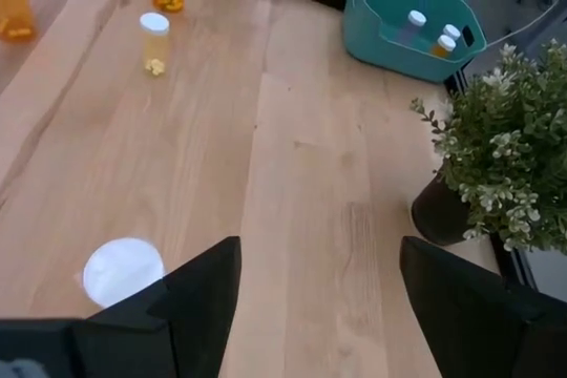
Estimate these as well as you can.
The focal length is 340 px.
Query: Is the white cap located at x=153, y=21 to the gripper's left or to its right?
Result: left
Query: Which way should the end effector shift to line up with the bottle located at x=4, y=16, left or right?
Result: left
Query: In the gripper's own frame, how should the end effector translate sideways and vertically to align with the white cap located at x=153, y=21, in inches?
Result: left 5.5, then up 3.7
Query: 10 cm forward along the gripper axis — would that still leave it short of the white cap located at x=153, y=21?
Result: yes
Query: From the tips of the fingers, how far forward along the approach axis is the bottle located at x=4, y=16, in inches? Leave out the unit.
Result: 10.2
